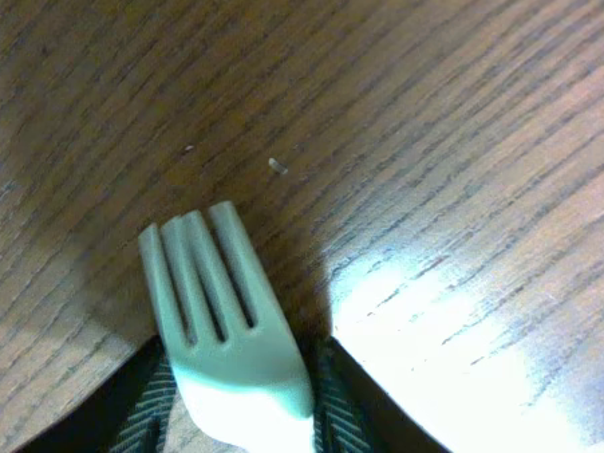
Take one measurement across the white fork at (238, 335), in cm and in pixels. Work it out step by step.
Actual size ≈ 2.4 cm
Opposite edges: (169, 358), (284, 320)
Size in the image = √((284 − 169)² + (358 − 320)²) = 121 px
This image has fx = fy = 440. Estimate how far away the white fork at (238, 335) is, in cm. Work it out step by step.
Distance from the camera = focal length × actual size / size in the image = 440 × 2.4 / 121 = 8.7 cm
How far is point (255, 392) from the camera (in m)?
0.085
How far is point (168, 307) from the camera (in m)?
0.086
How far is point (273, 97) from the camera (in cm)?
7.6
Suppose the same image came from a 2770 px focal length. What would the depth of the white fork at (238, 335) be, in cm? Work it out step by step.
Distance from the camera = focal length × actual size / size in the image = 2770 × 2.4 / 121 = 54.9 cm
